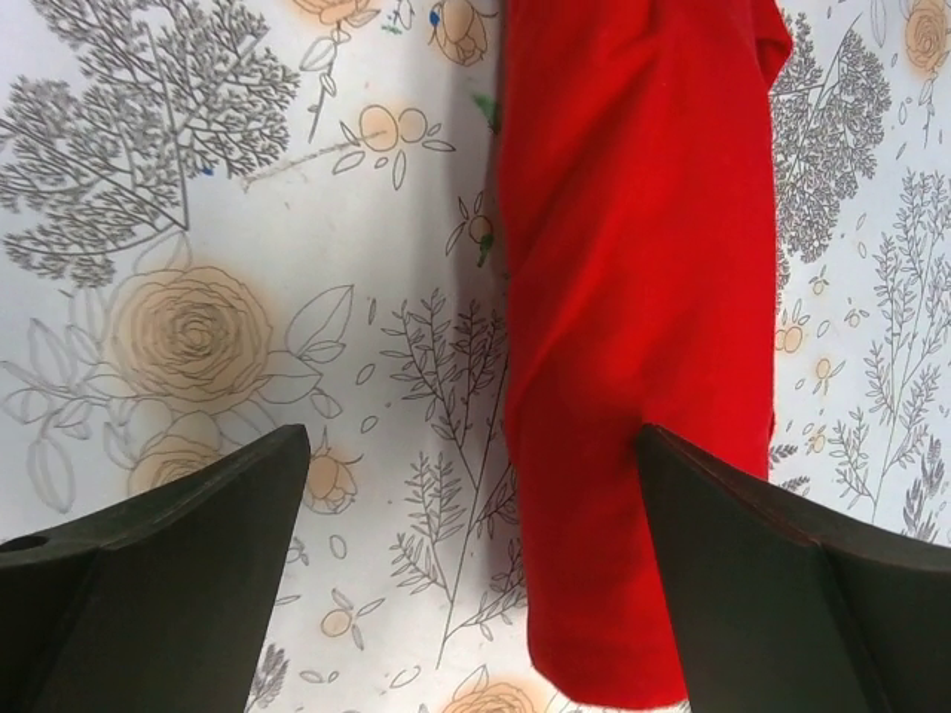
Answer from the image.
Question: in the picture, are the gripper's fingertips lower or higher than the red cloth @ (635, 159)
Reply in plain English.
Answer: In the picture, the gripper's fingertips appear lower than the red cloth @ (635, 159).

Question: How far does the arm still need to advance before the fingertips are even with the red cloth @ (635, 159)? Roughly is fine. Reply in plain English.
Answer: In the pointing direction, the distance still to close between the jaws and the red cloth @ (635, 159) is 5 centimetres.

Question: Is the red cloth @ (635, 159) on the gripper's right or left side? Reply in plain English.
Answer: The lateral correction needed for the red cloth @ (635, 159) is to the right.

